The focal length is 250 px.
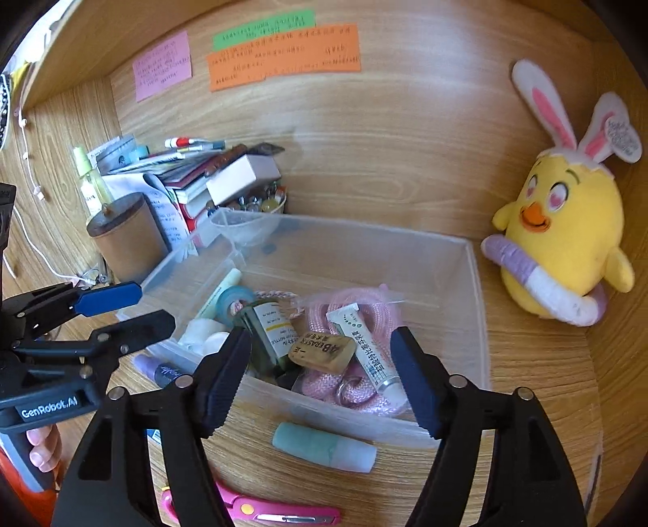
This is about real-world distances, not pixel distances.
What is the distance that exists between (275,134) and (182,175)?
13.0cm

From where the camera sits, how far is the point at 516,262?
0.17 meters

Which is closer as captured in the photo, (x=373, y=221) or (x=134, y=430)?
(x=134, y=430)

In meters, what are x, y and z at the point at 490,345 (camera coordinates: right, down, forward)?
(0.161, 0.071, 0.188)

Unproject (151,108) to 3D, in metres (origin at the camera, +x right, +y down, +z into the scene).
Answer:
(-0.288, -0.276, 0.290)

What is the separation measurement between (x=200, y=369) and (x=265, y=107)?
1.026 feet

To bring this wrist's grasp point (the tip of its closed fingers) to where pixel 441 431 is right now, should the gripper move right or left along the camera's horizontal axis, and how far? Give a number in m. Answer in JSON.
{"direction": "right", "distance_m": 0.036}

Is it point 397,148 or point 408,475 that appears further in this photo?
point 397,148

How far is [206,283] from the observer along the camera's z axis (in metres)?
0.25

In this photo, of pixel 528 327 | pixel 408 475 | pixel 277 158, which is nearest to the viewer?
pixel 408 475

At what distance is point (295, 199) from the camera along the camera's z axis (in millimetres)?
347

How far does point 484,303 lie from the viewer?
224 mm

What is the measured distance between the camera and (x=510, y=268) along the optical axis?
0.569 feet

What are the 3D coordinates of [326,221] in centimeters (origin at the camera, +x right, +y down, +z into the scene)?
(0.6, -4.3, 22.1)

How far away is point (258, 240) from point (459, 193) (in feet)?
0.83

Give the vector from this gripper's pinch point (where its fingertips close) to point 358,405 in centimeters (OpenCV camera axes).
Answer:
(2.2, 4.4, 0.3)

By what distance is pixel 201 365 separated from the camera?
0.08m

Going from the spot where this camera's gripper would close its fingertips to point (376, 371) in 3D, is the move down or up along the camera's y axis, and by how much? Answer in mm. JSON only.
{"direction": "down", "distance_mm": 22}

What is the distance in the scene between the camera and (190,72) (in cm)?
24.1

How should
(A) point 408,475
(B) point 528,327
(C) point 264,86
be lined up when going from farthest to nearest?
(C) point 264,86 → (B) point 528,327 → (A) point 408,475

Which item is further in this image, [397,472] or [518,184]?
[518,184]

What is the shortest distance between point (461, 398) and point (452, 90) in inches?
11.44

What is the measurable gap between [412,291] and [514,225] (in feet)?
0.43

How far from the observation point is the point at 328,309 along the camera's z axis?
7.68 inches

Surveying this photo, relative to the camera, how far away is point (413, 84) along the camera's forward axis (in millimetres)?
206

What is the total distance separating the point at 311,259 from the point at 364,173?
13.5cm

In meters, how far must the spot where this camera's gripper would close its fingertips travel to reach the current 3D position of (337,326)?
0.04
